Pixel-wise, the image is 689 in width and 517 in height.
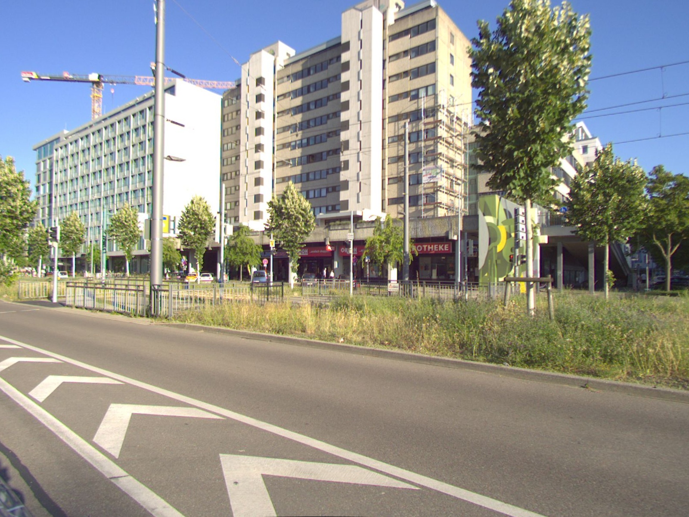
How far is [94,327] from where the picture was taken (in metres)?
10.5

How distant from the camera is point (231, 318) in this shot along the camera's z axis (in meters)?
10.5

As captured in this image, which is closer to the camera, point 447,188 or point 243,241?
point 243,241

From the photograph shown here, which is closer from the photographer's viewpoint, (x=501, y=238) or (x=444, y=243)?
(x=501, y=238)

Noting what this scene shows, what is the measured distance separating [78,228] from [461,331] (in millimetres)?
47037

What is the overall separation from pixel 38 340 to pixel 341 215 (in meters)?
47.5

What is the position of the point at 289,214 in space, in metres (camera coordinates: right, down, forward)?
(-3.42, -2.67, 26.54)

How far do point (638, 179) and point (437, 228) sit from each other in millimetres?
23732

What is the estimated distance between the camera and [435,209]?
54963mm

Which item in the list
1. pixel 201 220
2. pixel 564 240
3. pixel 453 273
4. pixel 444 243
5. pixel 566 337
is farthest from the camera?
pixel 453 273

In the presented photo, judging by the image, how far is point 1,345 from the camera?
8003 mm

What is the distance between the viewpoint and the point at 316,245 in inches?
2277

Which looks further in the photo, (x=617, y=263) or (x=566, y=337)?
(x=617, y=263)

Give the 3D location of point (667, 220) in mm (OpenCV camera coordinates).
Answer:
(22691, -2610, 31533)

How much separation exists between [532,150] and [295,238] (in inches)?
824

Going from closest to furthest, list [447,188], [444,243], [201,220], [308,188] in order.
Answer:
[201,220] < [444,243] < [447,188] < [308,188]

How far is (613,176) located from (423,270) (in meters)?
33.4

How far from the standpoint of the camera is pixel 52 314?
44.4 ft

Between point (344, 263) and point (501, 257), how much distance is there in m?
22.6

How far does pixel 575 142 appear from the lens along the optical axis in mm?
7495

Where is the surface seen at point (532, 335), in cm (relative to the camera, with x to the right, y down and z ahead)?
(290, 116, 682)

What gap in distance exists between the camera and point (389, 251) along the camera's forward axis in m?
37.0

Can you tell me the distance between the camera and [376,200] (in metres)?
59.0
